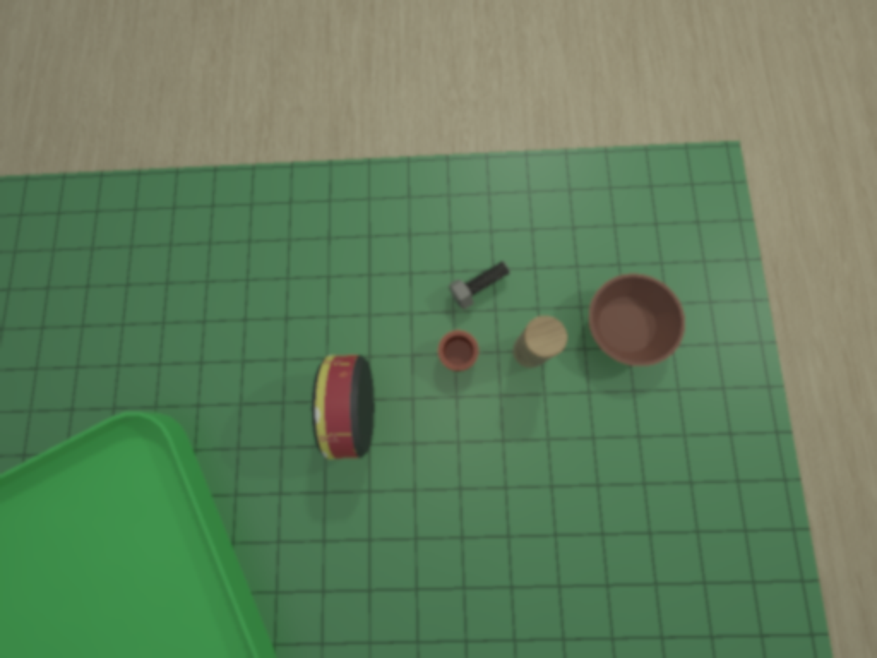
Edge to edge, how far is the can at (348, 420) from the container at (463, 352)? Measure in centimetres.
~6.1cm
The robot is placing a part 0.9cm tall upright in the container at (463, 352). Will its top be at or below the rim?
Yep
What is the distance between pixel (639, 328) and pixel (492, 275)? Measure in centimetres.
~14.5cm
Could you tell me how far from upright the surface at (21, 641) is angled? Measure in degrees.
~90 deg
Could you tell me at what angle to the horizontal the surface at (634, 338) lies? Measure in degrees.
~0 deg
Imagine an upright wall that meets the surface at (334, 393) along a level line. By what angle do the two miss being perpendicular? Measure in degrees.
~11 deg
